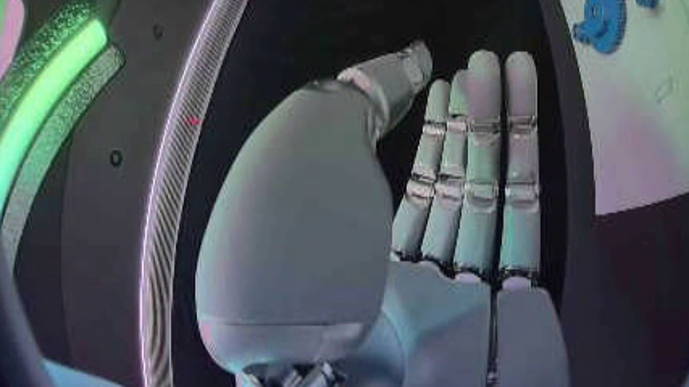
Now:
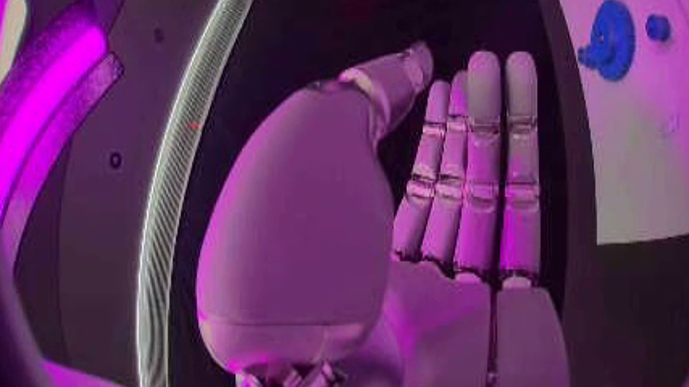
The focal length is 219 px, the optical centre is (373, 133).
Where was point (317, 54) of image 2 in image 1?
[315, 45]
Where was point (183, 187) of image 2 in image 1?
[183, 185]
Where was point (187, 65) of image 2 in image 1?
[186, 61]
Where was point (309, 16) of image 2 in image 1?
[307, 9]
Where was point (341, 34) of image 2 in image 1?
[339, 26]
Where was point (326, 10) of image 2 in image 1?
[324, 2]
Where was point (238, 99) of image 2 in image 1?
[237, 93]
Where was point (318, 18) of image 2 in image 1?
[316, 11]
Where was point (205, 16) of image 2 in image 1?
[203, 13]
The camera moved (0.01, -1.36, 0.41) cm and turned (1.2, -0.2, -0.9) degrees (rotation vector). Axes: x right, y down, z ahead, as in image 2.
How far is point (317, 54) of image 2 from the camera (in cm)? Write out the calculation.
Same point in image 1: (315, 45)
Lens distortion: too large to triangulate
Depth ≈ 94.3 cm
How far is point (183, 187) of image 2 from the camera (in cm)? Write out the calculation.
Same point in image 1: (183, 185)
Lens distortion: too large to triangulate
Depth ≈ 103.8 cm
